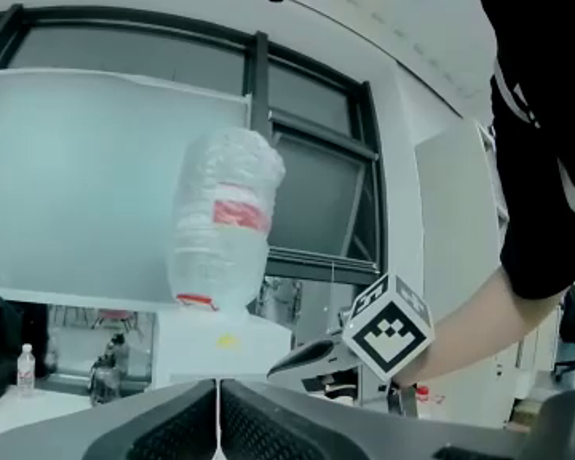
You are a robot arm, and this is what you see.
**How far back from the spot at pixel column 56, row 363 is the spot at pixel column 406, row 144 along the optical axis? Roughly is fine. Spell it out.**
one hundred two centimetres

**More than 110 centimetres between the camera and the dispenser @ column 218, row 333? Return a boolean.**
false

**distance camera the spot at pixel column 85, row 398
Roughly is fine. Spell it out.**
sixty-three centimetres

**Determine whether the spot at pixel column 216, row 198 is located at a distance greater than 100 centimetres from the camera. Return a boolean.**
false

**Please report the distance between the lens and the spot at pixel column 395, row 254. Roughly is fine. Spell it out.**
one hundred sixty-three centimetres

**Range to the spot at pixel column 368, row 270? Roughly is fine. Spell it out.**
one hundred sixty-three centimetres

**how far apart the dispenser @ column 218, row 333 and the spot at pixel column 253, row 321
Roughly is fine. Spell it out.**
ten centimetres

